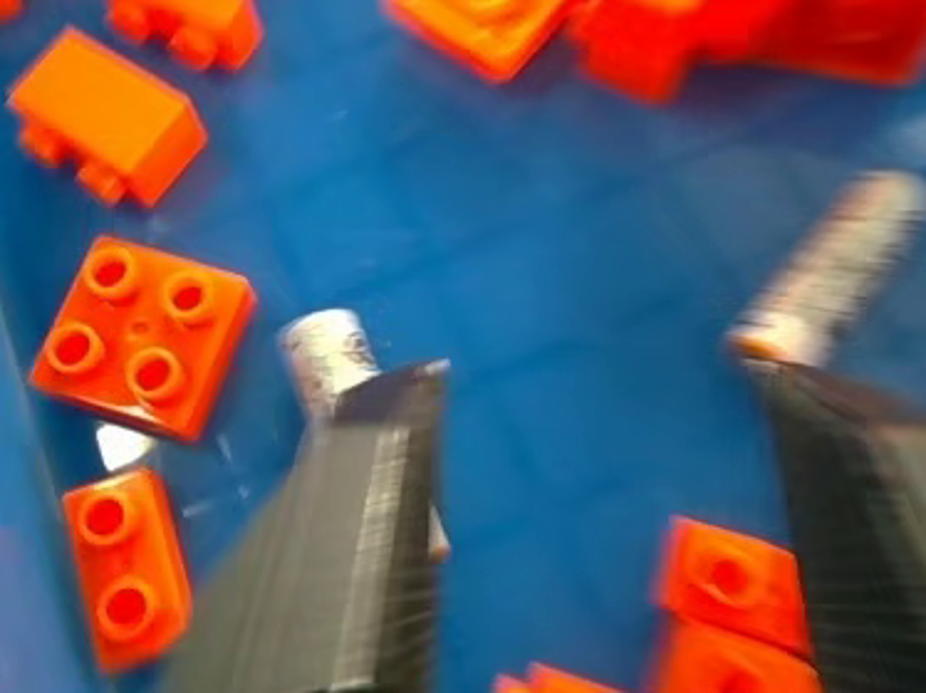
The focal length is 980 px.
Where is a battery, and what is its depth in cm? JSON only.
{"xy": [845, 268], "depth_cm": 17.1}
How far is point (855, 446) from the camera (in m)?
0.077
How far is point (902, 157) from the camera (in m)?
0.183
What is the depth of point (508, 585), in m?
0.155
